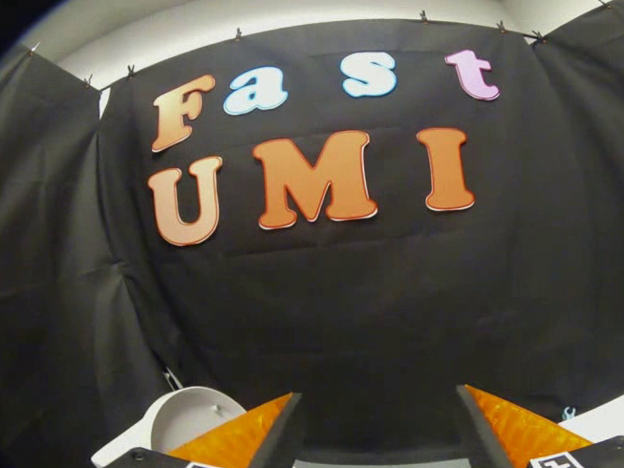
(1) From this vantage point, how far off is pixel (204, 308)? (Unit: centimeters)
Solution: 110.6 cm
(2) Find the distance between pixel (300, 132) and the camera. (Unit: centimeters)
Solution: 109.3 cm
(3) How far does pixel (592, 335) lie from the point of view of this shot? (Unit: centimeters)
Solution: 80.5 cm
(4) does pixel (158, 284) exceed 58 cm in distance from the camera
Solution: yes
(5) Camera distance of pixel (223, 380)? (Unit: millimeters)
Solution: 1121 mm
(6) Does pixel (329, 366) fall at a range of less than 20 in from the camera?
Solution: no
